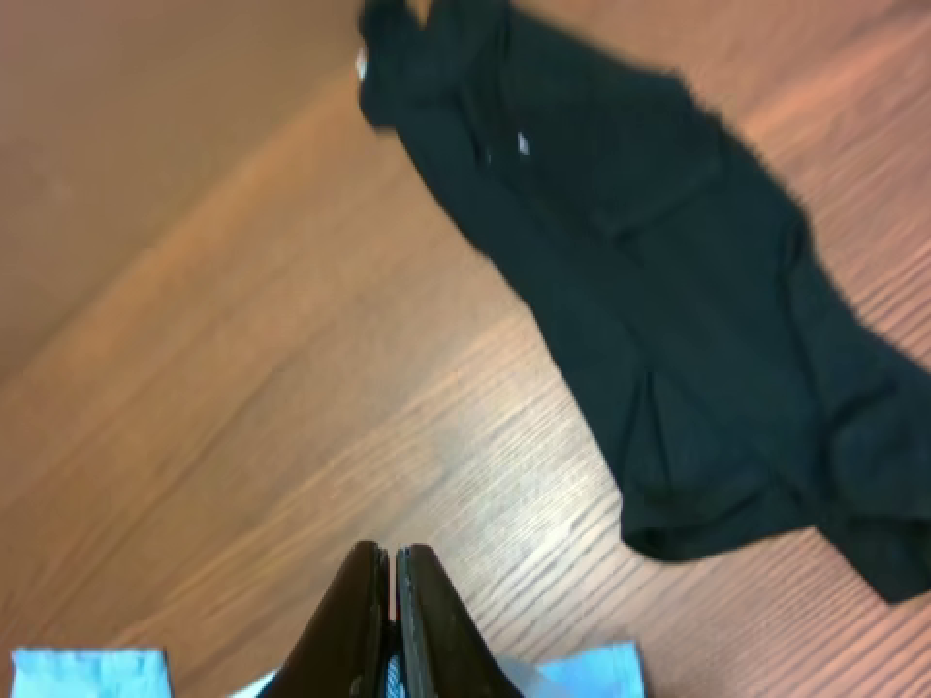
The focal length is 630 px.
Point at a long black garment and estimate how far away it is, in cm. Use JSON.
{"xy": [772, 427], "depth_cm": 43.2}
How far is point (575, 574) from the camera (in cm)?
46.9
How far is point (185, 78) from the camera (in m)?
0.631
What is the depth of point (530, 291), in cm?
54.0
